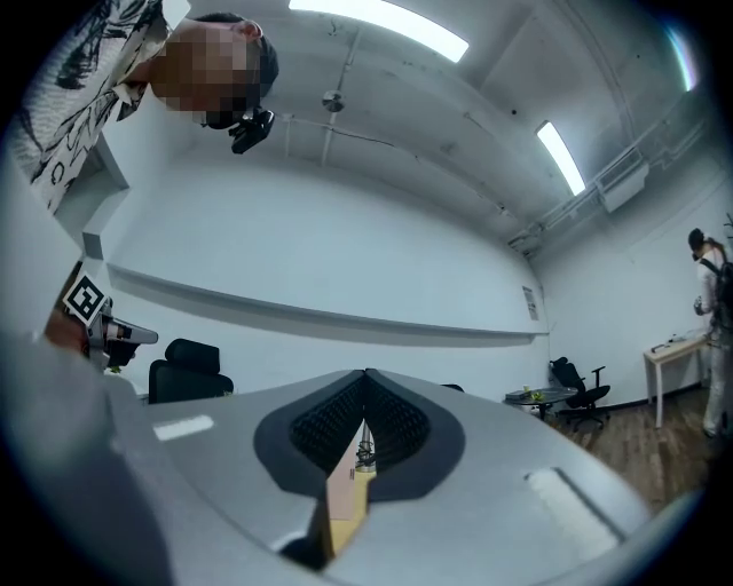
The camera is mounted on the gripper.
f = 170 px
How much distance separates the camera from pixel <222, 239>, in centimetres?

about 97.9 centimetres

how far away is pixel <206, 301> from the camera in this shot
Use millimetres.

about 927 millimetres

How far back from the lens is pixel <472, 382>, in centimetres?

about 137.8 centimetres

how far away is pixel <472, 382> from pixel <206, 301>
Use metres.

about 2.286 metres

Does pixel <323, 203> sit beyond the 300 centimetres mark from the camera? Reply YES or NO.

NO

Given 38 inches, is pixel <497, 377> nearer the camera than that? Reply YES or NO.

NO

